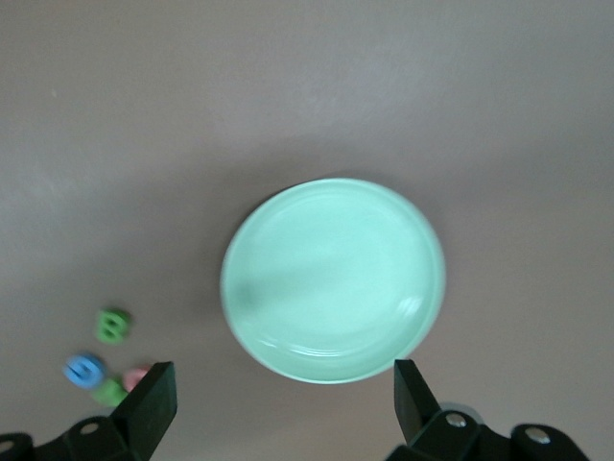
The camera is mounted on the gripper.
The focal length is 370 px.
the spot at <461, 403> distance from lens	404 millimeters.
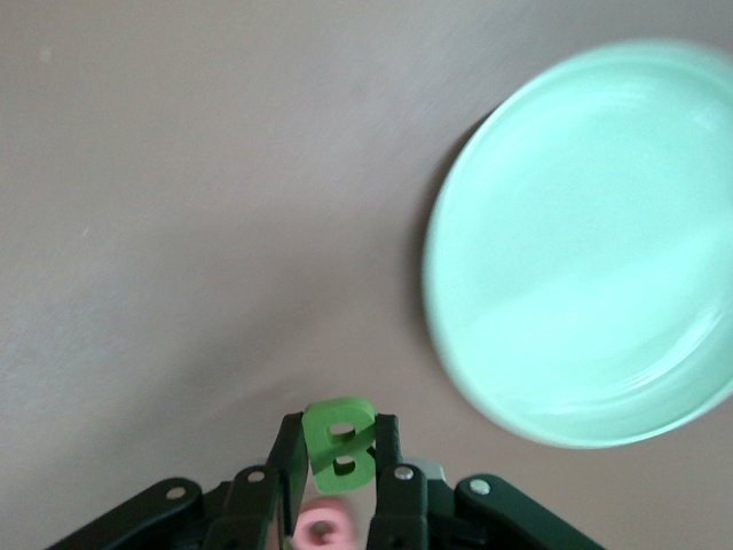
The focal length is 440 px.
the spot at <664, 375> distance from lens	252 millimeters.
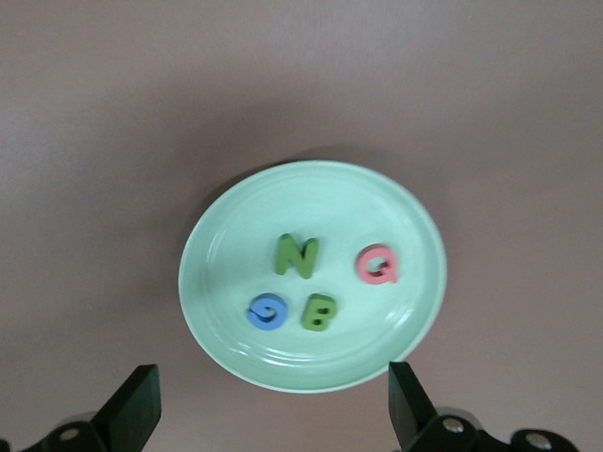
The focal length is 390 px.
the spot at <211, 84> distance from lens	257 millimeters.
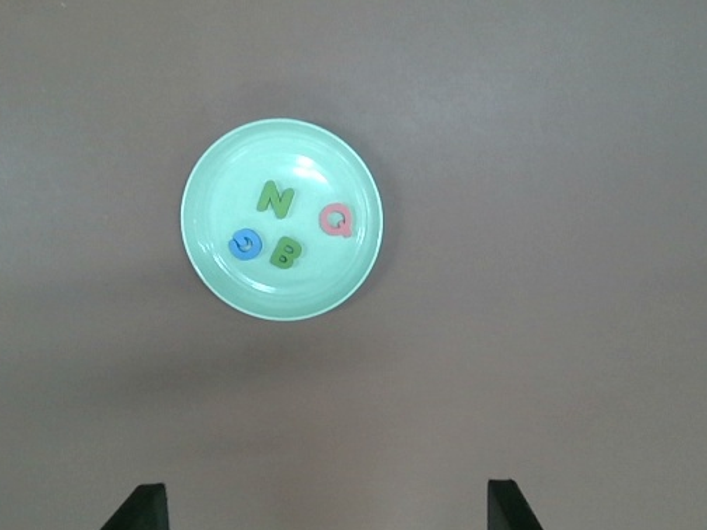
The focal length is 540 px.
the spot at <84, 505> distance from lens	616 millimeters.
